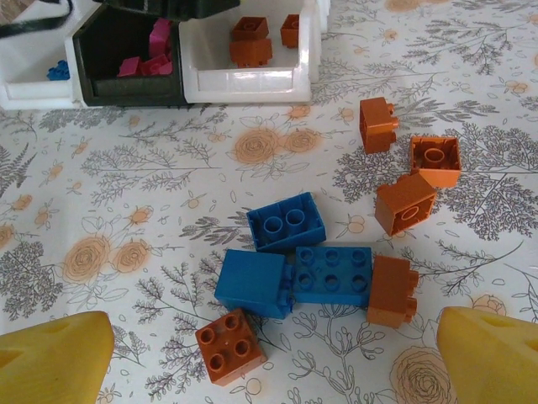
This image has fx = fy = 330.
Q1. Suppose a pointer is wrongly resting on the orange lego at pixel (404, 204) instead of the small orange-brown plastic brick at pixel (232, 353). To fix it, should it slide right or left in the picture?
[A] right
[B] left
A1. B

Q2. If a robot used the orange lego at pixel (404, 204)'s position as its estimate of where the small orange-brown plastic brick at pixel (232, 353) is, which way would that estimate be off in the image, left or right?
[A] right
[B] left
A2. A

